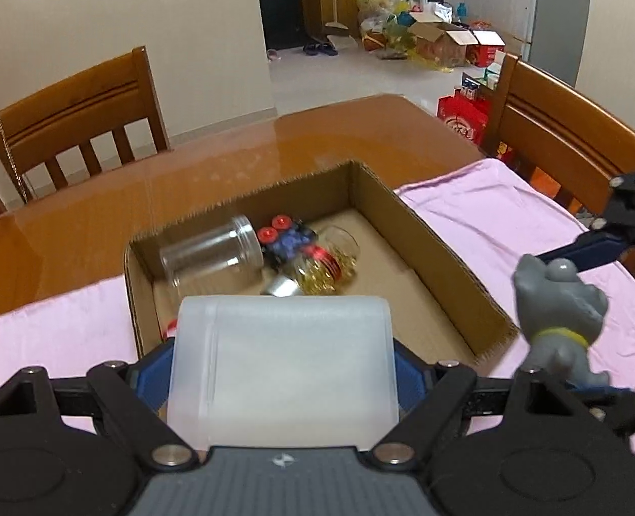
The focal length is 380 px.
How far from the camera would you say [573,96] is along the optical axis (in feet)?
1.449

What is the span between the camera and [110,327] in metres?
0.337

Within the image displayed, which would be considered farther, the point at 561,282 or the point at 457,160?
the point at 457,160

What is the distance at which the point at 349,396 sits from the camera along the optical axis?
0.380 ft

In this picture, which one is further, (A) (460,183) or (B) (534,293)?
(A) (460,183)

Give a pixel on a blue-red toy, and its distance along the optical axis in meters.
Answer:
(287, 238), 0.357 meters

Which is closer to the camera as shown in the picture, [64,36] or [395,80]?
[64,36]

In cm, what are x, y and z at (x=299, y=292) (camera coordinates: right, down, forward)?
(-1.5, 2.8, 30.2)

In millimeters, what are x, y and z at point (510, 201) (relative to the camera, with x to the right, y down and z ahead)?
(251, -71, 440)

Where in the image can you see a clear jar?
(211, 258)

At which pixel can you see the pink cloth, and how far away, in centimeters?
[514,227], 40.8 centimeters

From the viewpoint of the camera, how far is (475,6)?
11.384ft

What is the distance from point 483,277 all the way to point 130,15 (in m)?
1.929

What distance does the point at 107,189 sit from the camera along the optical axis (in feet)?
1.643

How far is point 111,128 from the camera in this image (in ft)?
2.249

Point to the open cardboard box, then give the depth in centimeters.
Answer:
(439, 258), 30.8 centimeters

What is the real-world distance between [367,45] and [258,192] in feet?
10.995

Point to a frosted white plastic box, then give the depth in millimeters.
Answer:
(282, 369), 119 millimeters

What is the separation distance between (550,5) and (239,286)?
2.197 m

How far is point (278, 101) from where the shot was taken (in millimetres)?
2346

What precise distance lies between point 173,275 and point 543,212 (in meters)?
0.446

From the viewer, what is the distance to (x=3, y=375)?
0.947 feet
